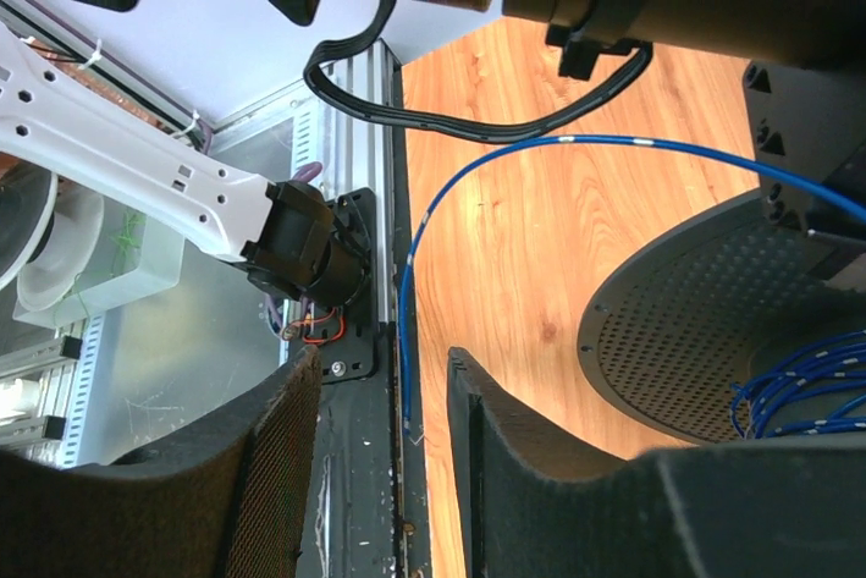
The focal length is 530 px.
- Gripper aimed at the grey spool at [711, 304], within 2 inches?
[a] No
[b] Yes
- a
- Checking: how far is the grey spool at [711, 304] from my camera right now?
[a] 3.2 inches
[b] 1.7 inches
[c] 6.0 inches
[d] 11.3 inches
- c
